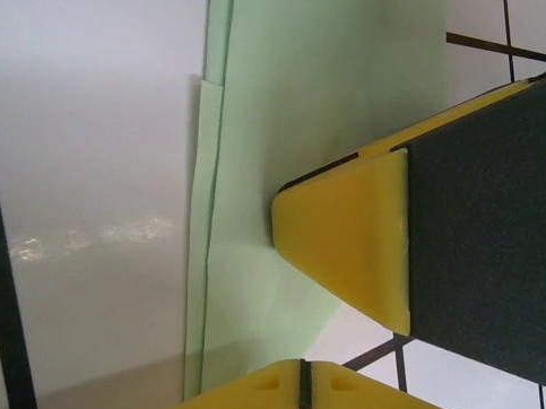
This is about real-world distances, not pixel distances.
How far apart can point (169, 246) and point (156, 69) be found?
0.121 feet

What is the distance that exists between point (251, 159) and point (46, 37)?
4.7cm

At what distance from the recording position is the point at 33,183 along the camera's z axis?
0.263ft

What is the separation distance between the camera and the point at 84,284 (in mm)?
84

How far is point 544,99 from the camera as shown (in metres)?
0.07

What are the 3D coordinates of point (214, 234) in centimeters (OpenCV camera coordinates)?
(-1.3, 0.7, 10.1)

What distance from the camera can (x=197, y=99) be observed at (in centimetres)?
10.0

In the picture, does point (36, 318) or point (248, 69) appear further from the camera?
point (248, 69)

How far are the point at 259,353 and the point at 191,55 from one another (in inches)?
2.76

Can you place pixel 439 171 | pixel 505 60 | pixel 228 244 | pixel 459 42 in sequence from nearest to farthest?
pixel 439 171, pixel 228 244, pixel 459 42, pixel 505 60

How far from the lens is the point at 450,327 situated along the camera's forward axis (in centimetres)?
7.8

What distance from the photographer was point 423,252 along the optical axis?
0.08 metres

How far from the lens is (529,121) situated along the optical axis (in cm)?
6.9

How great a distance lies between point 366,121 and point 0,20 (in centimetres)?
9.2

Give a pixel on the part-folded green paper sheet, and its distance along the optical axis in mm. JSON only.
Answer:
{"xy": [325, 81], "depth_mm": 124}

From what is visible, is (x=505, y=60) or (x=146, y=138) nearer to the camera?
(x=146, y=138)

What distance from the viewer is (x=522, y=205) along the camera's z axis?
70 mm

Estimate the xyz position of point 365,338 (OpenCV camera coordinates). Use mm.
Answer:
(27, 39, 129)
